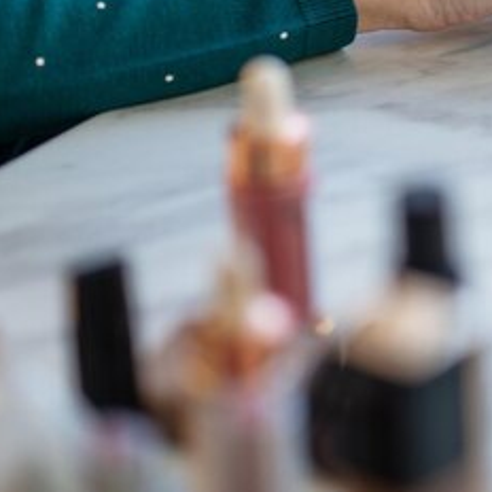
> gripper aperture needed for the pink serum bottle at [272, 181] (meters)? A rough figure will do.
0.02 meters.
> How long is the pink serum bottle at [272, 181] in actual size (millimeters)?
76 millimeters.
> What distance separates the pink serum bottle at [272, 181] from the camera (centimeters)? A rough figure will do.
79 centimeters.
